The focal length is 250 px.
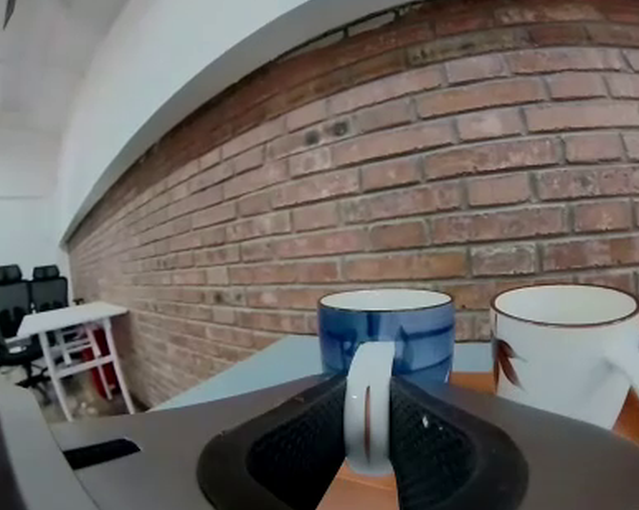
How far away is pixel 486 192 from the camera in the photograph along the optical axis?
34.1cm

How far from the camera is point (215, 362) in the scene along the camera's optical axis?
0.788 m

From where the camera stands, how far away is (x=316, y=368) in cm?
39.5

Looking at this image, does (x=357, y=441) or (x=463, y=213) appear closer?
(x=357, y=441)

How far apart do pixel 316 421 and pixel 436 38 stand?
23.12 inches

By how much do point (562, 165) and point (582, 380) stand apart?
0.399m

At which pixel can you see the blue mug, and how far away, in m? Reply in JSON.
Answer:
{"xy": [387, 324], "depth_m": 0.108}

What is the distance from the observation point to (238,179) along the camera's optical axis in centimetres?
65.0

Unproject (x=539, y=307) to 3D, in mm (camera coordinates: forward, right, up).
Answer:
(106, 122, -31)

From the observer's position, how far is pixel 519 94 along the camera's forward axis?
29.0 cm

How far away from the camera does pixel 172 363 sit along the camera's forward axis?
0.996 m

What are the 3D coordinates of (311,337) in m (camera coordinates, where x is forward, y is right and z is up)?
(0.546, -0.021, -0.184)

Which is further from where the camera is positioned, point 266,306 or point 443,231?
point 266,306

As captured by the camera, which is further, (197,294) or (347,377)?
(197,294)

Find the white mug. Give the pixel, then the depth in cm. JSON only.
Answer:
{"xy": [570, 349], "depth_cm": 6.1}

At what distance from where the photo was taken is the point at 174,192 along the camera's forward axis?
0.848 metres

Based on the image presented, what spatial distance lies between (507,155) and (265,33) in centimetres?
53.5

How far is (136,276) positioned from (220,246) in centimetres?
75.5

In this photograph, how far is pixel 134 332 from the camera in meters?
1.243
